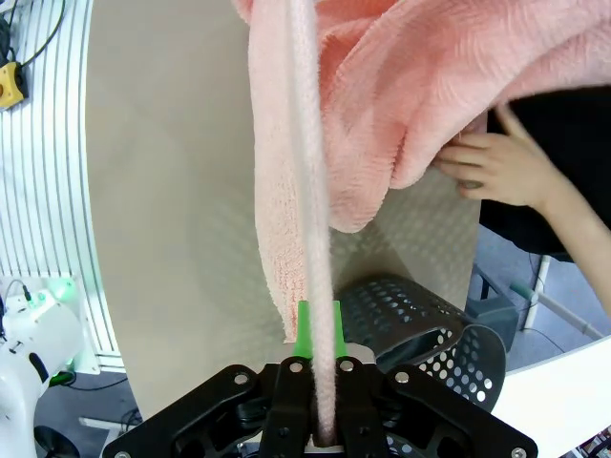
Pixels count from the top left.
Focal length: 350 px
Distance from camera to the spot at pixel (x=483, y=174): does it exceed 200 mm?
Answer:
Yes.
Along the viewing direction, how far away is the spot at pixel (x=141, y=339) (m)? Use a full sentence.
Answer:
The distance between the lens and the spot at pixel (x=141, y=339) is 0.499 m.
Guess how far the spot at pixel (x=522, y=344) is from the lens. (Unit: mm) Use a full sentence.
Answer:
The distance between the lens and the spot at pixel (x=522, y=344) is 1723 mm.
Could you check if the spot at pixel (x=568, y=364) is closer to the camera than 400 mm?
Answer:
No.
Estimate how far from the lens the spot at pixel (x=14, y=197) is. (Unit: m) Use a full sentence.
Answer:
Looking through the camera, the spot at pixel (x=14, y=197) is about 0.533 m away.
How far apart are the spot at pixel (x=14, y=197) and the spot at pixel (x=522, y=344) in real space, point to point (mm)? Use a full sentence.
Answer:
The straight-line distance between the spot at pixel (x=14, y=197) and the spot at pixel (x=522, y=344) is 2367 mm.
